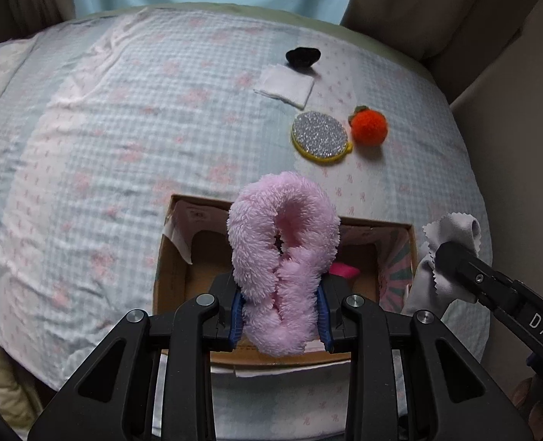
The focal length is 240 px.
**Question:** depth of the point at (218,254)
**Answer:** 13 inches.

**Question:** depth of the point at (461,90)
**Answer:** 24 inches.

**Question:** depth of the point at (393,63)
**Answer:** 21 inches.

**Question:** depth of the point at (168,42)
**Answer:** 16 inches.

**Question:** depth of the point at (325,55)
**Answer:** 19 inches.

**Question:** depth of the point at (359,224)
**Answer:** 11 inches.

